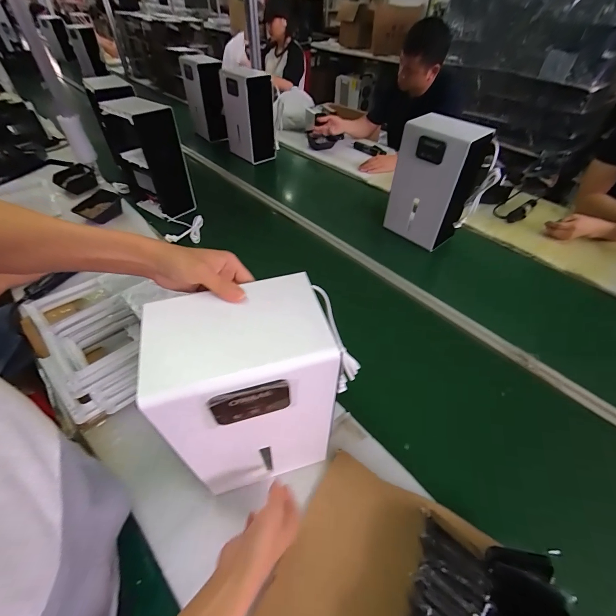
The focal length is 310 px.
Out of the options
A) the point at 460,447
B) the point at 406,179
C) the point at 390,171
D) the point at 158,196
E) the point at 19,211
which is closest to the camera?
the point at 19,211

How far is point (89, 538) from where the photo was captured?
0.34m

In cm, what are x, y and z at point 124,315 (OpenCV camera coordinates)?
(-42.1, 1.8, 72.1)

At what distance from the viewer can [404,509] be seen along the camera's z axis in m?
0.52

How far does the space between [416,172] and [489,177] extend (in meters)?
0.21

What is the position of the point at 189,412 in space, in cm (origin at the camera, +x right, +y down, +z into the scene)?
(-12.0, 10.6, 31.8)

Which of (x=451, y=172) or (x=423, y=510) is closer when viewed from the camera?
(x=423, y=510)

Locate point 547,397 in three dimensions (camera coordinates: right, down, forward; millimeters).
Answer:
(485, 180, 636)

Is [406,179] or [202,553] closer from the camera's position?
[202,553]

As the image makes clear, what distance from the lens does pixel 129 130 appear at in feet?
3.45

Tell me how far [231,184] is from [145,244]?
1.08m

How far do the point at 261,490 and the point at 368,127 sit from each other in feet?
6.18

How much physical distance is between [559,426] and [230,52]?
2744 millimetres

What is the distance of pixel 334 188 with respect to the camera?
1551 mm

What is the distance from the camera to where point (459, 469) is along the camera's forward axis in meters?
0.63

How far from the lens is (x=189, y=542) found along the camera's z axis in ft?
1.64

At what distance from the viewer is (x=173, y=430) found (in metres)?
0.33

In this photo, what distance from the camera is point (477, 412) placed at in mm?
674

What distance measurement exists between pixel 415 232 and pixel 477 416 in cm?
65.9

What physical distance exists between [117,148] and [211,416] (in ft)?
3.87

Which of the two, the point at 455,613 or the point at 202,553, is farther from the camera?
the point at 202,553

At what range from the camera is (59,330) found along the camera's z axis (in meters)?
0.66

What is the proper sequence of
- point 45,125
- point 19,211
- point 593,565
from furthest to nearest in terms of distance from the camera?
point 45,125 → point 593,565 → point 19,211
